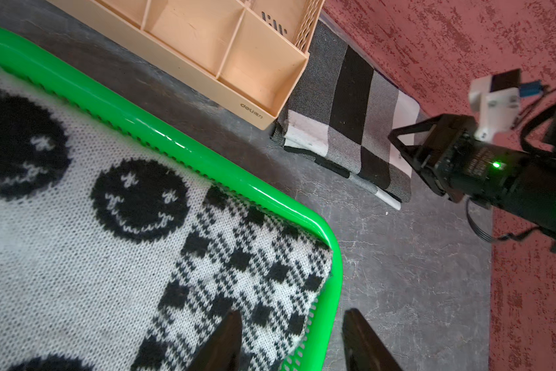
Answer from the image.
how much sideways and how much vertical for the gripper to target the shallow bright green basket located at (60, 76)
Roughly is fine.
Left by 164 mm; up by 87 mm
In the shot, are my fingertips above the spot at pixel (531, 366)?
Yes
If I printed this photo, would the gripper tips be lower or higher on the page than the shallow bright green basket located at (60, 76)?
Lower
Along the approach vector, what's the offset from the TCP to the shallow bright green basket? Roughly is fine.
112 mm
